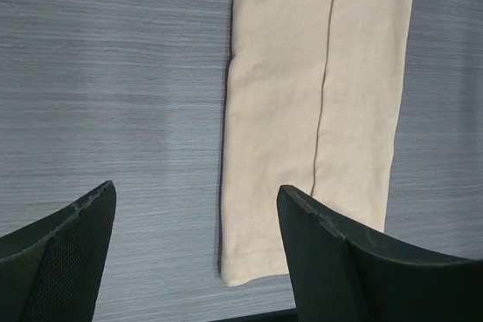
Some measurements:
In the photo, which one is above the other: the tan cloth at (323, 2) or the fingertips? the tan cloth at (323, 2)
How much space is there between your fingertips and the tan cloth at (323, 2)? 288 mm
